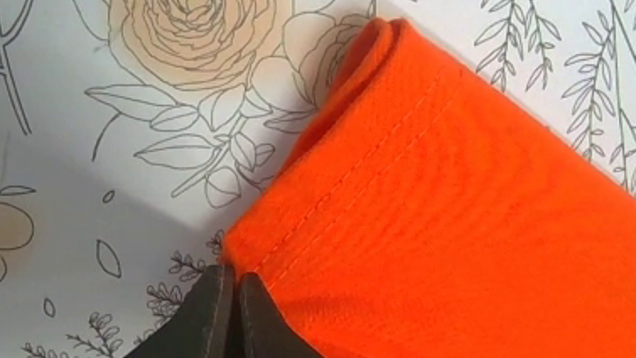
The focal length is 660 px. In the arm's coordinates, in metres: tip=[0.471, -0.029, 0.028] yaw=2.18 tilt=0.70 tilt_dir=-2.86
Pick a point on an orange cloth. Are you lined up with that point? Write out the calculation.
Orange cloth: pixel (432, 237)
Where the gripper would land, going straight down: (220, 270)
Gap right in the image ≈ 0.052 m
Gap up in the image ≈ 0.008 m
Image right, in the arm's axes = (cos(yaw), sin(yaw)) = (cos(2.18), sin(2.18)) = (-0.572, 0.820)
Image up, in the arm's axes = (-sin(yaw), cos(yaw)) = (-0.820, -0.572)
Move = gap right * image right + gap up * image up = 0.052 * (-0.572, 0.820) + 0.008 * (-0.820, -0.572) = (-0.036, 0.038) m
Target = tip + move = (0.471, -0.029) + (-0.036, 0.038) = (0.435, 0.009) m
Distance to move = sqrt((-0.036)^2 + 0.038^2) = 0.052 m
Lined up (within 0.02 m)? 0.052 >= 0.02, so no
